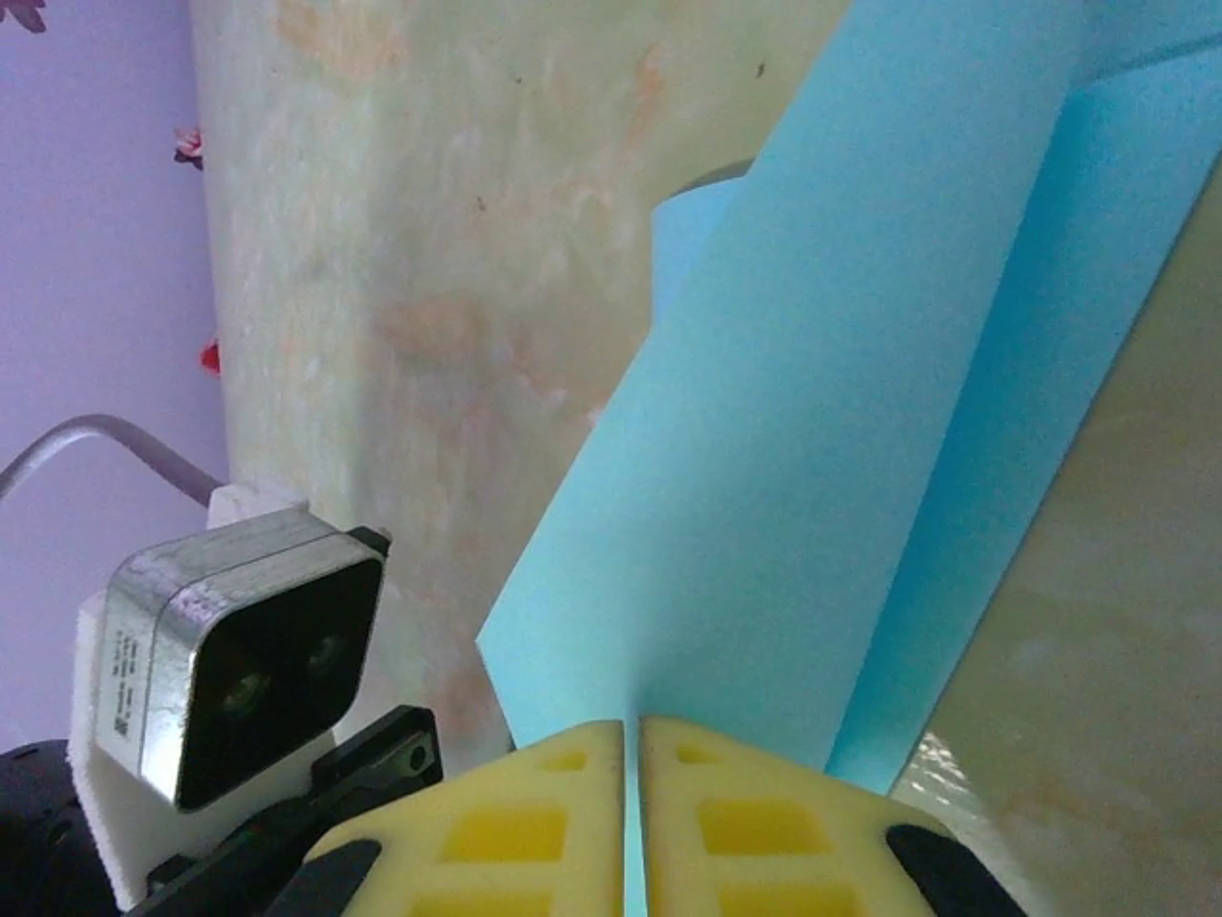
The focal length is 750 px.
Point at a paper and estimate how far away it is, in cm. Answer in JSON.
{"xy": [1135, 148], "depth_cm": 6.8}
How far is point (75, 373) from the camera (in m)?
0.583
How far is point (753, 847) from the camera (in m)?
0.072
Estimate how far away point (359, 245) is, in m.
0.260
